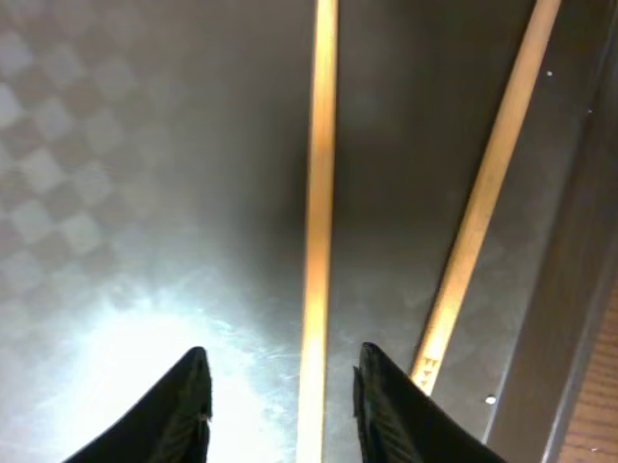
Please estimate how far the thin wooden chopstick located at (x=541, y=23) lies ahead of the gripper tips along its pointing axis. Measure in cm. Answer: About 7.6cm.
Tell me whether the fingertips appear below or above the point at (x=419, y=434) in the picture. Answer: The fingertips appear above the point at (x=419, y=434) in the picture.
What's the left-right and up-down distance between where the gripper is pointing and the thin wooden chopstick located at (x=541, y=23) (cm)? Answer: Translate 8.5cm right and 7.6cm up.
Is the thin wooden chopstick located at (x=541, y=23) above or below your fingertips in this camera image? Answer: The thin wooden chopstick located at (x=541, y=23) appears above the fingertips in the camera image.
